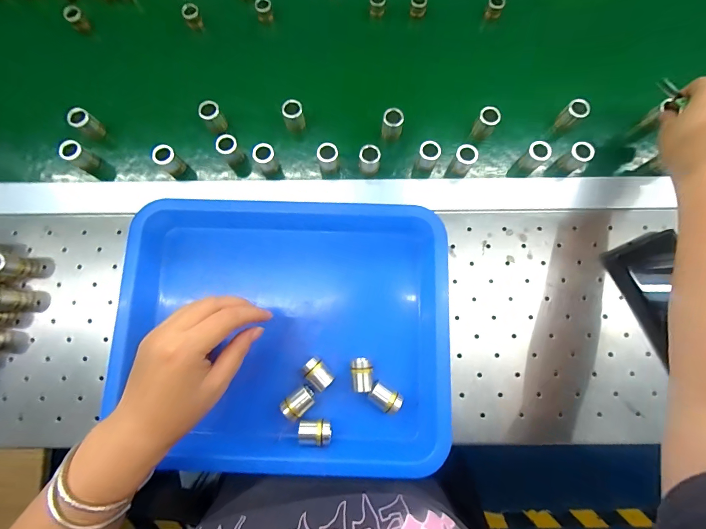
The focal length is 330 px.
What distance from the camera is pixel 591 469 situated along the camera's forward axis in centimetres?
31.2

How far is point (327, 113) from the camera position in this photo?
439 millimetres

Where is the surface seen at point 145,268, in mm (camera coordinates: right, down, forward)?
(-212, 4, 338)

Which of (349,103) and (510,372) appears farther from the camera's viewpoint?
(349,103)

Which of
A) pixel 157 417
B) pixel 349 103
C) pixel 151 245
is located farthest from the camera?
pixel 349 103

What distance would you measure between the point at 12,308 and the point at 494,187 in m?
0.550

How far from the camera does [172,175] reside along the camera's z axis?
38.5 cm

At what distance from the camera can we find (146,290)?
0.336 metres

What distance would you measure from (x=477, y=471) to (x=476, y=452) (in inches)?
0.62

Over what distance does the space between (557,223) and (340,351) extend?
279 millimetres

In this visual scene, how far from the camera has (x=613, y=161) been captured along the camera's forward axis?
1.469 ft

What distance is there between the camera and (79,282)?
0.357 metres

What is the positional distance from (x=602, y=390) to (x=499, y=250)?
0.176 meters

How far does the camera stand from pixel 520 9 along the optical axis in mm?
439

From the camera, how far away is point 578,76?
49.6 centimetres

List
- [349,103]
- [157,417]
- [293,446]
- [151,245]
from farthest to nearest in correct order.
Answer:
[349,103], [151,245], [293,446], [157,417]

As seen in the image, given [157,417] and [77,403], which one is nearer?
[157,417]

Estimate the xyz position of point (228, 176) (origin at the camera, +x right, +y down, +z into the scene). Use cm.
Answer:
(-15.1, -10.7, 40.1)

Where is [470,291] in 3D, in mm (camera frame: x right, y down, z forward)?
(127, 29, 358)

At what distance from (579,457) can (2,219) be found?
0.656 metres

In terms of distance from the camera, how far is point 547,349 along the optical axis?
0.347 meters

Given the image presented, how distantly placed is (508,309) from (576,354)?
0.270 feet

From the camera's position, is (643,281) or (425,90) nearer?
(643,281)
